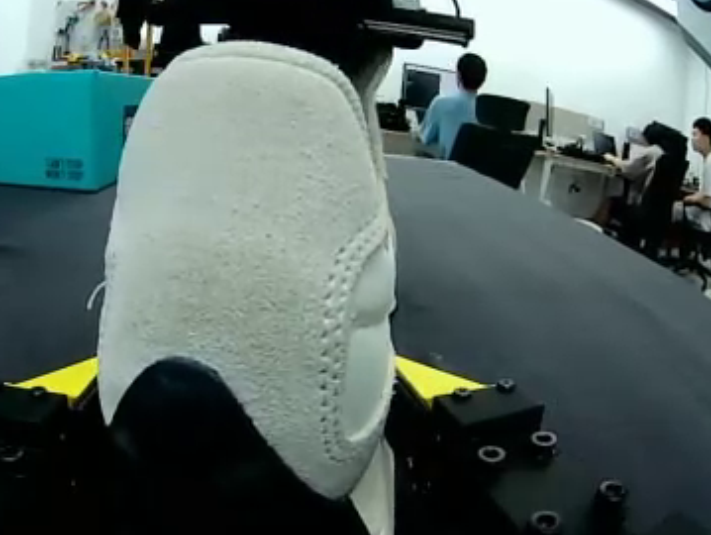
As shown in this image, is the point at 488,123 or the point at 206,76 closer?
the point at 206,76

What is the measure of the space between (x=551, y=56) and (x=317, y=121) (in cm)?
392.9

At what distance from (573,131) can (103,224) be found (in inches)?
151.14

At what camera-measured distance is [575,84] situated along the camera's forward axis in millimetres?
3199

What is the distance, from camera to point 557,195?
3.025m

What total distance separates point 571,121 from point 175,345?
3943 mm

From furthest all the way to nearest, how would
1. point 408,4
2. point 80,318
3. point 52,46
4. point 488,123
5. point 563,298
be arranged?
point 52,46
point 488,123
point 563,298
point 80,318
point 408,4

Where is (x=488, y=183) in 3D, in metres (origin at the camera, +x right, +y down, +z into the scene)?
(0.264, -0.153, 0.780)

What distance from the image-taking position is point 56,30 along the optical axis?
242.5 centimetres

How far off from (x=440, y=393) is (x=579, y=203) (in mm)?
3563

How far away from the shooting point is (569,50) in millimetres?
3089

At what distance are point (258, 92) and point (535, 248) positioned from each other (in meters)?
0.402

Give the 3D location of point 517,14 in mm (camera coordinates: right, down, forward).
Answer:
(1530, -2024, 2930)

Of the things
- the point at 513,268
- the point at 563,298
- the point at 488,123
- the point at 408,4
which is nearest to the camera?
the point at 408,4

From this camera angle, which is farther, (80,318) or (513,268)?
(513,268)

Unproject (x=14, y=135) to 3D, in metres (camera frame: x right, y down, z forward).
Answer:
(-0.389, -0.144, 0.347)

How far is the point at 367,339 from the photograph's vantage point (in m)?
0.078

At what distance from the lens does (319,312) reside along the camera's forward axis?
0.221 ft

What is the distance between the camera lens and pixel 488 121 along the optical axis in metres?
1.871

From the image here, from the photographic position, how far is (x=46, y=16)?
7.815 feet

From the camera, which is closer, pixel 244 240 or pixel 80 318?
pixel 244 240

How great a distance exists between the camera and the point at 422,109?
2.845m

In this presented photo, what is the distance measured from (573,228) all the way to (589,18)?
12.708 ft
